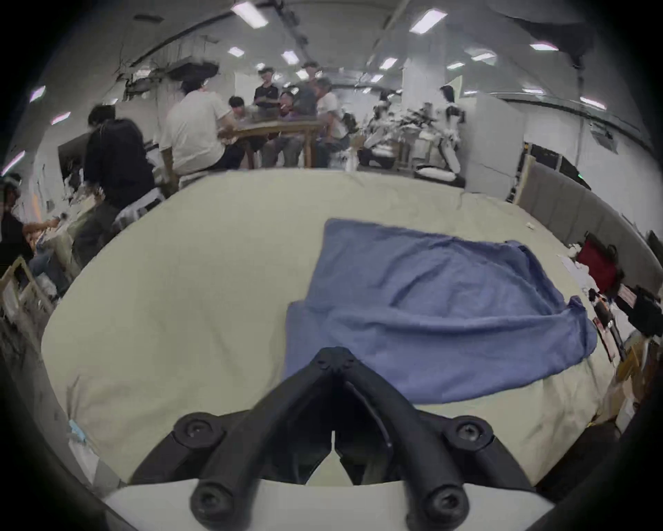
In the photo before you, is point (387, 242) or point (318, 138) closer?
point (387, 242)

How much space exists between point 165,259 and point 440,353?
20.81 inches

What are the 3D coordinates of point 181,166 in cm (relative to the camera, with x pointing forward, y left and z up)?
(104.5, 111.3, 73.4)

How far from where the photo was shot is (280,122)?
1345 millimetres

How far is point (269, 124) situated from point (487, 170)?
315.1cm

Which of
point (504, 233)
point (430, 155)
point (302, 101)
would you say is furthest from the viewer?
point (430, 155)

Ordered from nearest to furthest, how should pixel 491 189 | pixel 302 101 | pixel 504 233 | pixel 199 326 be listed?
pixel 199 326 → pixel 504 233 → pixel 302 101 → pixel 491 189

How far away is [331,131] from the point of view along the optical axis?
1795 mm

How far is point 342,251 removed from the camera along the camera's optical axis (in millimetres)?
357

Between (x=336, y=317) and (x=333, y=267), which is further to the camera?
(x=333, y=267)

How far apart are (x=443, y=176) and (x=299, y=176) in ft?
6.941

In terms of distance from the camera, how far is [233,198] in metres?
0.594

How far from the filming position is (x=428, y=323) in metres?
0.228

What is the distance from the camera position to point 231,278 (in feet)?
0.975

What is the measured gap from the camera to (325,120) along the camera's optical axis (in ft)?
5.641

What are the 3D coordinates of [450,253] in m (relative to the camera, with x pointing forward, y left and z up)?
(0.368, -0.251, 0.026)

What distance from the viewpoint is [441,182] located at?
6.856ft

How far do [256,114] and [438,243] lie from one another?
2.159m

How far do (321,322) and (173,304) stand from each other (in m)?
0.238

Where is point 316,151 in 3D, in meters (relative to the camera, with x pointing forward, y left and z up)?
(1.781, 0.158, 1.168)

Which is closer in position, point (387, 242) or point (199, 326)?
point (199, 326)

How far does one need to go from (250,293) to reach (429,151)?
4.769 metres

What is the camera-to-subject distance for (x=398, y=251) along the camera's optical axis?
0.360 m
